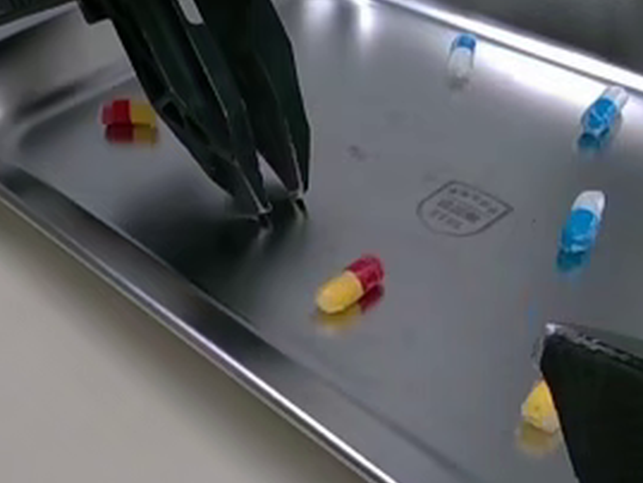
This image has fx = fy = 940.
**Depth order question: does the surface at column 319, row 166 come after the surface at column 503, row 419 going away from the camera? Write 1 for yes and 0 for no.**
1

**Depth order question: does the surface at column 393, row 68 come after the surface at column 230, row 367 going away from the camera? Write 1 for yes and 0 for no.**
1

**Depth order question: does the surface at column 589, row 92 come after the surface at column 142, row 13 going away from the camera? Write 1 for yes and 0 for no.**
1

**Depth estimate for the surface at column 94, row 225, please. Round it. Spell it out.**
twenty-three centimetres

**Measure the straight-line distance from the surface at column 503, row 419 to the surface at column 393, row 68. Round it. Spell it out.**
sixteen centimetres

